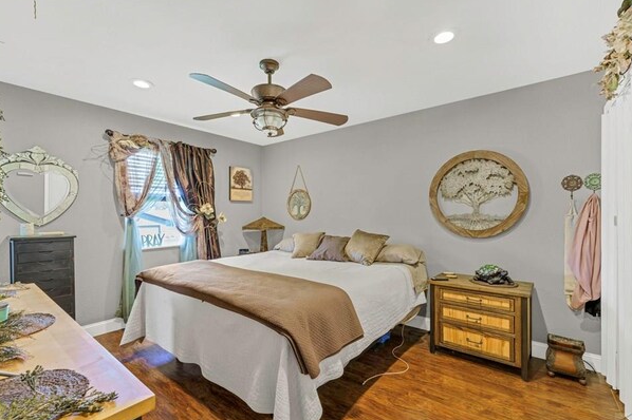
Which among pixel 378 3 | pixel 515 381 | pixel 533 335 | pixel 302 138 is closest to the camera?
pixel 378 3

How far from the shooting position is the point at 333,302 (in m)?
2.02

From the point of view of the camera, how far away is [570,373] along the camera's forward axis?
2.31m

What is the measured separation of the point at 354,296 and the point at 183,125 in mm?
3322

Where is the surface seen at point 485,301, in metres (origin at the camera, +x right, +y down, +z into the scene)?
(1.50, 0.81, 2.55)

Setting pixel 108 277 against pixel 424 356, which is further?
pixel 108 277

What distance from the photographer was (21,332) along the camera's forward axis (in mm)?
1140

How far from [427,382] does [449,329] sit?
0.61m

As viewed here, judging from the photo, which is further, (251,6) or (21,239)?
(21,239)

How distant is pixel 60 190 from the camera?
3.06m

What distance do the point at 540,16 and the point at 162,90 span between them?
3.10 meters

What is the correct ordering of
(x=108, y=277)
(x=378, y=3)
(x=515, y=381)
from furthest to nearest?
1. (x=108, y=277)
2. (x=515, y=381)
3. (x=378, y=3)

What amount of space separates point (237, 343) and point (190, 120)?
3030mm

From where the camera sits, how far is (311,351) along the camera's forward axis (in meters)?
1.66

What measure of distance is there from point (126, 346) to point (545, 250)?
420cm

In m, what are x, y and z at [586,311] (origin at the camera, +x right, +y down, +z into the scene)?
(2.35, 0.89, 2.50)

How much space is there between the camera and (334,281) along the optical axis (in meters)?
2.49

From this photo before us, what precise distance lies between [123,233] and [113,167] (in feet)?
2.59

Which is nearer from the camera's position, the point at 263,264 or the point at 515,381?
the point at 515,381

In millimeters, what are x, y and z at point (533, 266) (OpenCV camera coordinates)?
(2086, 544, 2776)

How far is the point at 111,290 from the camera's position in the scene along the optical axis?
3391mm

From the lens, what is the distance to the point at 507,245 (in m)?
2.91

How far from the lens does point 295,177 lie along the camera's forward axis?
4.76 meters
